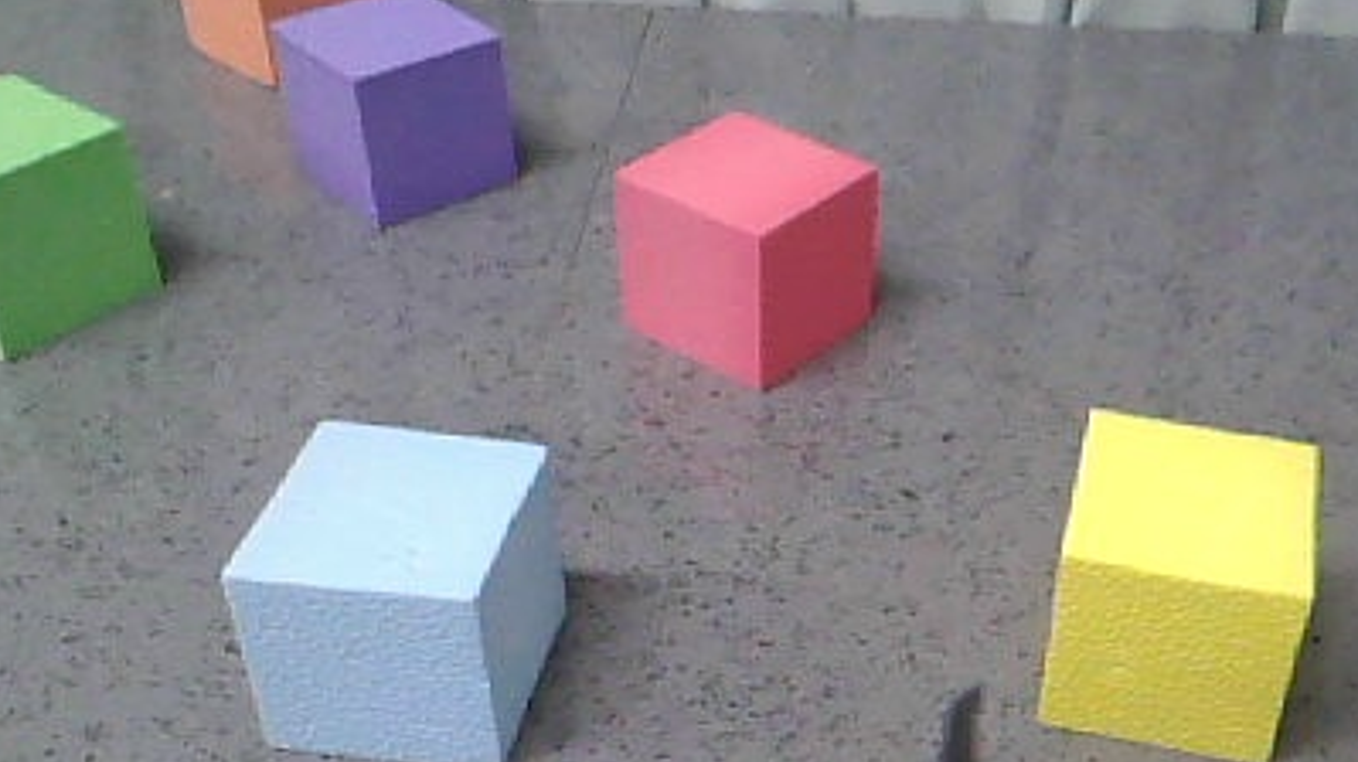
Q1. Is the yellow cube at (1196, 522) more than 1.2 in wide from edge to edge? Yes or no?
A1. yes

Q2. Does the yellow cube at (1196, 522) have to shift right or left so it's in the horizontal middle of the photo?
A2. left

